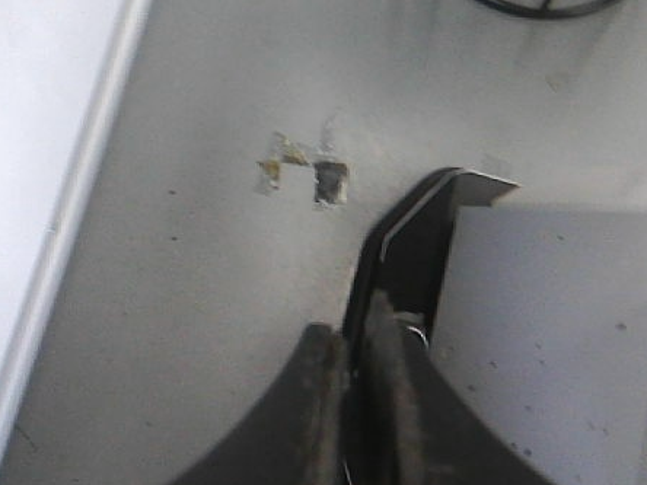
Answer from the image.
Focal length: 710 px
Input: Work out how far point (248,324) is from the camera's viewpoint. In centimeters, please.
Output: 107.3
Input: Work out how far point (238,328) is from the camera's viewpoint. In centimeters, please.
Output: 107.1
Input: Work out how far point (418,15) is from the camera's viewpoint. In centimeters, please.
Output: 116.9
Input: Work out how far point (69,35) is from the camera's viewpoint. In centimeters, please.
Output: 36.1
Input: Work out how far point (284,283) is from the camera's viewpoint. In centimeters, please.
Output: 108.7
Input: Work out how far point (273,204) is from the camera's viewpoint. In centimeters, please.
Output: 110.1
